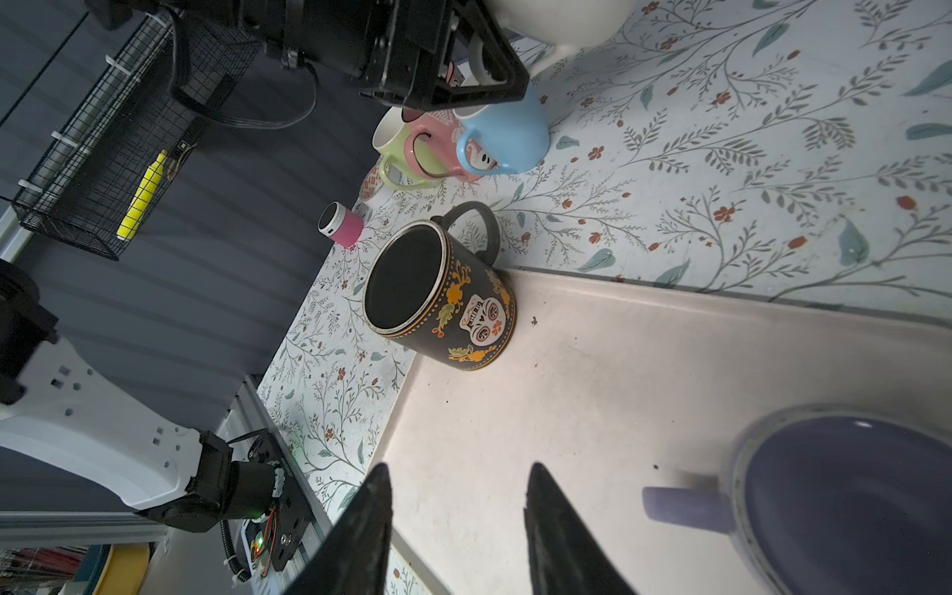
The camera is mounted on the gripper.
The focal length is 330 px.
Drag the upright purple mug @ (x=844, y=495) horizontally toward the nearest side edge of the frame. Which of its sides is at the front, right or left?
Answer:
right
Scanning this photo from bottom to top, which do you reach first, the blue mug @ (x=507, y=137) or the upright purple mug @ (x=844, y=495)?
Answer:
the upright purple mug
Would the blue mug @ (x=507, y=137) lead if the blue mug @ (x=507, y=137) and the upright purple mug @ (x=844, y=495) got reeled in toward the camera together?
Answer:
no
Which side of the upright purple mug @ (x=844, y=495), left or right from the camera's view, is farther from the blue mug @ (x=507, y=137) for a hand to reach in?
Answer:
right
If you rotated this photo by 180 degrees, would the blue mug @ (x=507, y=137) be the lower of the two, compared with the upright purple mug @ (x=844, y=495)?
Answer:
yes
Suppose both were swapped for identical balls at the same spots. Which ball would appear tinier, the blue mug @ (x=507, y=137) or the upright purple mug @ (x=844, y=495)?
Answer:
the blue mug
